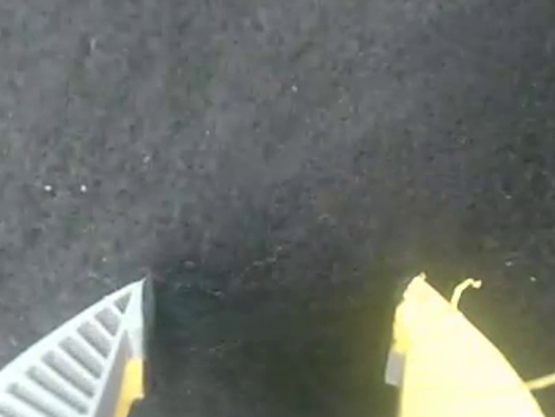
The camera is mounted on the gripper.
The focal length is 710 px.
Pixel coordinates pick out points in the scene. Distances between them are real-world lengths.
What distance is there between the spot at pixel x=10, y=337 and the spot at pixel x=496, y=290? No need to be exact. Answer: ~9 cm.
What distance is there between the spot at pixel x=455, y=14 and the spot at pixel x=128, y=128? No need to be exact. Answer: ~6 cm.
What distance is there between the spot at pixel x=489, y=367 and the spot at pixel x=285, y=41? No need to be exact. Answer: ~6 cm.
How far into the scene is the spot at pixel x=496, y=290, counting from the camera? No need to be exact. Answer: ~13 cm.
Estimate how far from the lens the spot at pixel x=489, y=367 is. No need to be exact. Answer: ~10 cm.
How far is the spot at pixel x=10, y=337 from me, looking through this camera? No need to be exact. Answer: ~13 cm.
